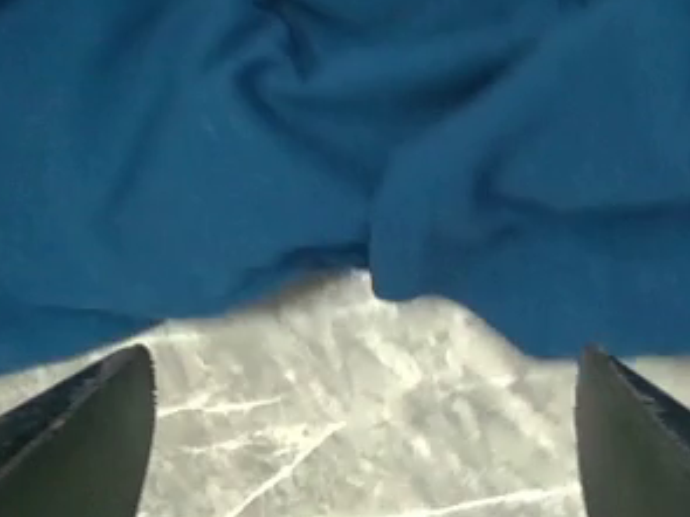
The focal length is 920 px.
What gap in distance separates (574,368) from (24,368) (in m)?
0.226

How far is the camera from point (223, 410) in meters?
0.359

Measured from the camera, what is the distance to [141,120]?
12.58 inches

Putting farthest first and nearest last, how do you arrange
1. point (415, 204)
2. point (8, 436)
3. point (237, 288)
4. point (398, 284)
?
point (237, 288) > point (398, 284) > point (415, 204) > point (8, 436)

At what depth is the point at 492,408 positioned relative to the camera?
0.322 m

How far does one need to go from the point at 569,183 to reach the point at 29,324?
0.232 metres

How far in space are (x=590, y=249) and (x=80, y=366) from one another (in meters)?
0.211

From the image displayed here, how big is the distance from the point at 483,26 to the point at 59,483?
0.707 feet

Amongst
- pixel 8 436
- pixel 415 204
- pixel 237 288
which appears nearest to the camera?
pixel 8 436

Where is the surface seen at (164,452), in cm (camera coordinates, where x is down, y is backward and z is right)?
(7.7, -36.9, -7.1)

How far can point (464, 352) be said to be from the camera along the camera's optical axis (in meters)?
0.324

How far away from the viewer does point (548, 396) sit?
31.5 centimetres

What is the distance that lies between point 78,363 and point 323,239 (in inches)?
5.71

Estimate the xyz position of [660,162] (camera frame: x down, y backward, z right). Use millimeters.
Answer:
(-25, -238, 83)

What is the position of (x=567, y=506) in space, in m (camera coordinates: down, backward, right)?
(0.086, -0.314, 0.077)

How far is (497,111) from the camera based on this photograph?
25.5 cm

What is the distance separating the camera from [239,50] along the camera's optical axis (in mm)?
304

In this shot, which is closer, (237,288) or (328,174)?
(328,174)

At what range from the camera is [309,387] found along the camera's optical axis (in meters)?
0.346

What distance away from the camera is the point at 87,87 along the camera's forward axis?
0.337m

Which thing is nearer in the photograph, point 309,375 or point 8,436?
point 8,436

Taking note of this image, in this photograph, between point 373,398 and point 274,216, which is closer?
point 274,216

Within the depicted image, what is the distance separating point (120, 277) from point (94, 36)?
0.289 feet
